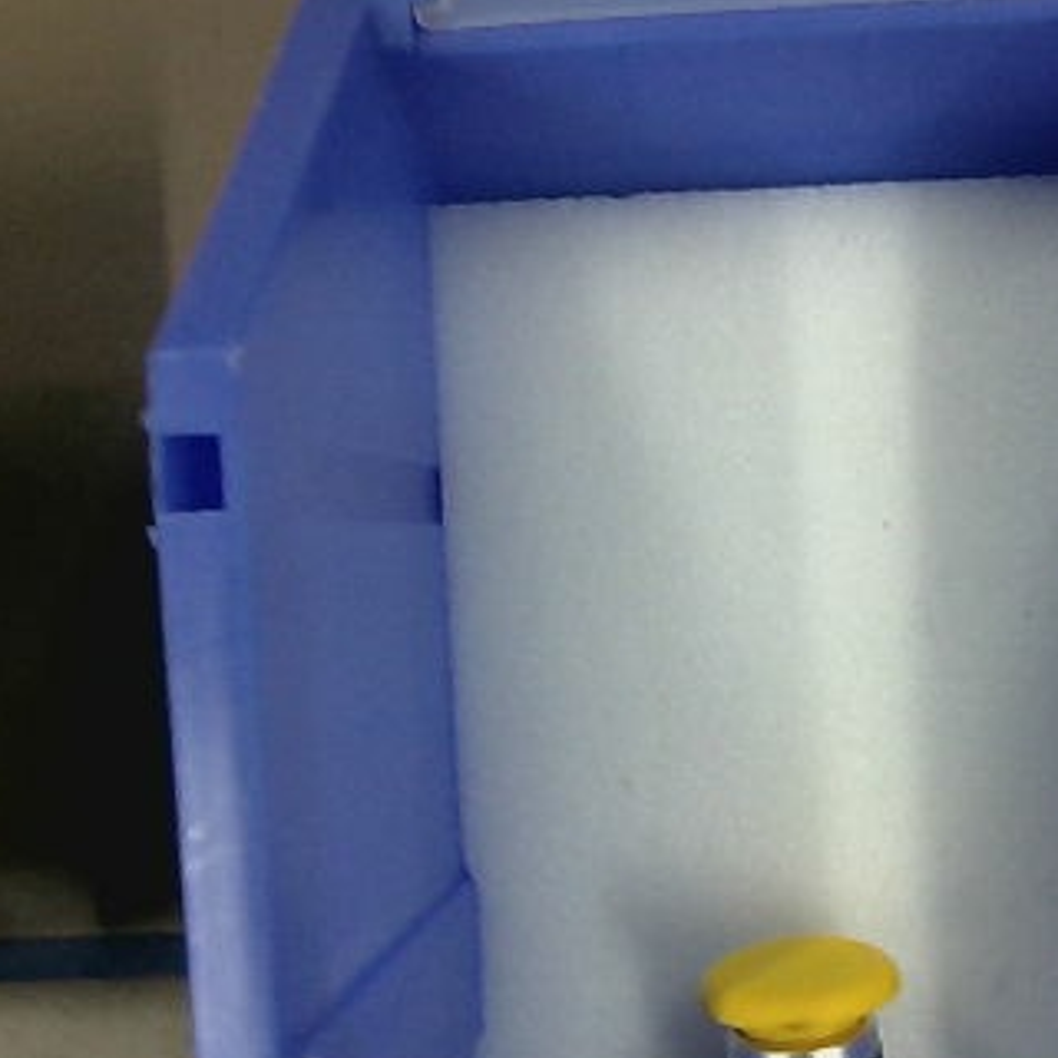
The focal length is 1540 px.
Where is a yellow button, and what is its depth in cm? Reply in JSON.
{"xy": [795, 993], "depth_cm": 28.4}
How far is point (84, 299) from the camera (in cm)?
34.8
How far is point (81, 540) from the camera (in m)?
0.35
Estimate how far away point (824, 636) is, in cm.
30.9
